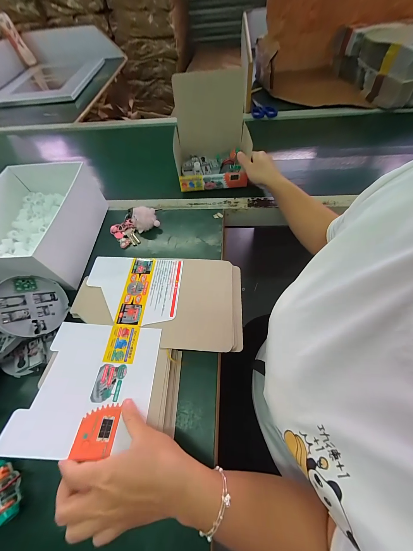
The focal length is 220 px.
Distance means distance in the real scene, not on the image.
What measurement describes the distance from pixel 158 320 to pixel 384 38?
1.192m

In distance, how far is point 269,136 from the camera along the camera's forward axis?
2.480 feet

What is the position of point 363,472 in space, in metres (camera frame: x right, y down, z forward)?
(0.110, 0.137, 0.151)

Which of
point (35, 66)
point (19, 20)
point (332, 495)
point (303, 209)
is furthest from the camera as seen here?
point (19, 20)

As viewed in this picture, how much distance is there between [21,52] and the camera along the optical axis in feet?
3.968

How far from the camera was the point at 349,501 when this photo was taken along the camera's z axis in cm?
15.2

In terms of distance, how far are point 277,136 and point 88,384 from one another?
2.927 ft

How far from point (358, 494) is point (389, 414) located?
59 millimetres

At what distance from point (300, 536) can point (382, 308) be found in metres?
0.241

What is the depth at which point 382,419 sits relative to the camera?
152mm

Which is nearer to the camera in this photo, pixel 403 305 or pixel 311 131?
pixel 403 305

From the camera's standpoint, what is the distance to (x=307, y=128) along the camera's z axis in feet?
2.480

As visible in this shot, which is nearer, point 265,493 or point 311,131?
point 265,493

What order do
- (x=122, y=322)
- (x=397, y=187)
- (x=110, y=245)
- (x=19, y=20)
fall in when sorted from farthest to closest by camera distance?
(x=19, y=20), (x=110, y=245), (x=122, y=322), (x=397, y=187)

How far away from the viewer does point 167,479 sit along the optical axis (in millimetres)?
216

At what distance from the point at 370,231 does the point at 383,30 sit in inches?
41.97

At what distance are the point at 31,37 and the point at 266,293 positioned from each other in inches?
74.93

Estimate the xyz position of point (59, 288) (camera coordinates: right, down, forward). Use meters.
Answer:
(-0.271, 0.025, 0.397)

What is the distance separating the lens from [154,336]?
34.5 cm

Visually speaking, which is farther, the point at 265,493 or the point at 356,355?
the point at 265,493

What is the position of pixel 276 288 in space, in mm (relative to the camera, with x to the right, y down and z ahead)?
(425, 77, 1313)

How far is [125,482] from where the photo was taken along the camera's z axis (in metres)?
0.209

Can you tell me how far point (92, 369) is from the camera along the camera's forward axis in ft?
1.044
